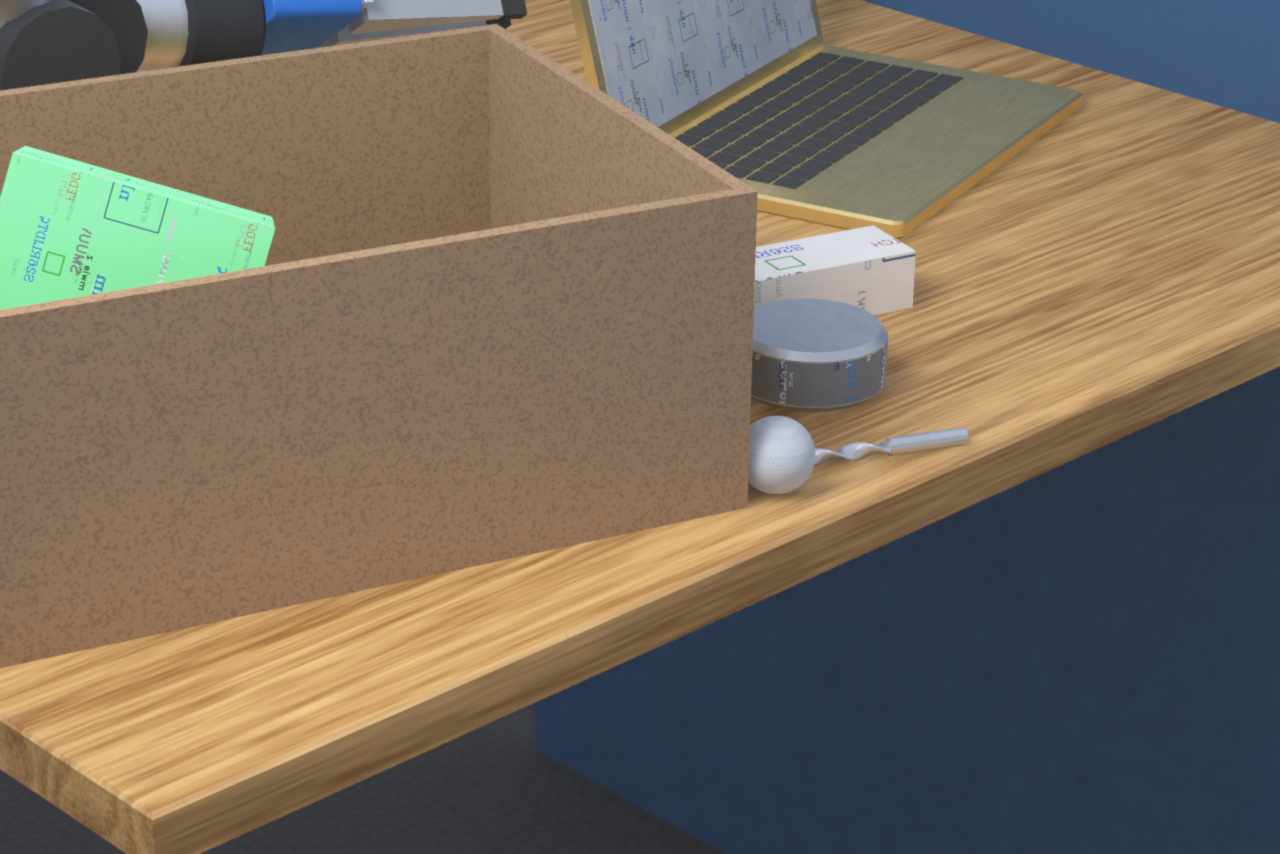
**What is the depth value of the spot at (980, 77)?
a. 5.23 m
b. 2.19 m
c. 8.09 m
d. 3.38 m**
b.

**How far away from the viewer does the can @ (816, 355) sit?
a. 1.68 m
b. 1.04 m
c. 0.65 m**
a.

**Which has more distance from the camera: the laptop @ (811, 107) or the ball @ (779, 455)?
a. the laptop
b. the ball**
a.

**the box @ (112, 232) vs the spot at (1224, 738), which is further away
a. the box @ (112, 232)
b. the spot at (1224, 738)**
b.

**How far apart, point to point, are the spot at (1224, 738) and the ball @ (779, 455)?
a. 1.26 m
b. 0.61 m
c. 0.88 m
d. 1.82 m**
c.

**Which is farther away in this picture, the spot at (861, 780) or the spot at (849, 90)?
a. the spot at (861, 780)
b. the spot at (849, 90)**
a.

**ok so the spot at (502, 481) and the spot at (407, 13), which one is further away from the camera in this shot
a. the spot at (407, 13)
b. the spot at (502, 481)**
a.

